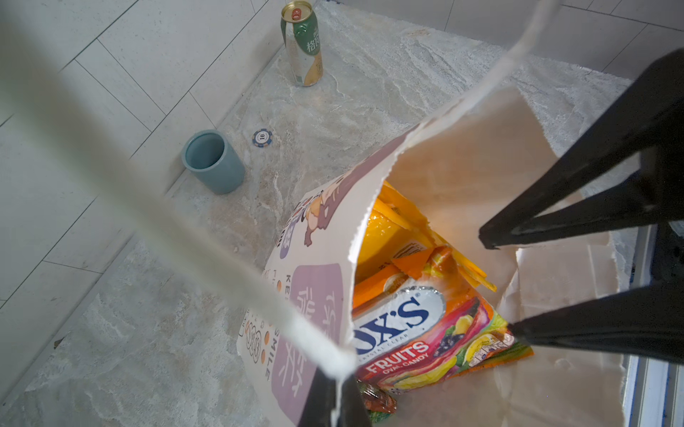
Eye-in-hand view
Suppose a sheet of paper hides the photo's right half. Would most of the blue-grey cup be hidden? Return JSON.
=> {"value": "no"}
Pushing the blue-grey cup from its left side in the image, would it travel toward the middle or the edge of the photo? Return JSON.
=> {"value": "the middle"}
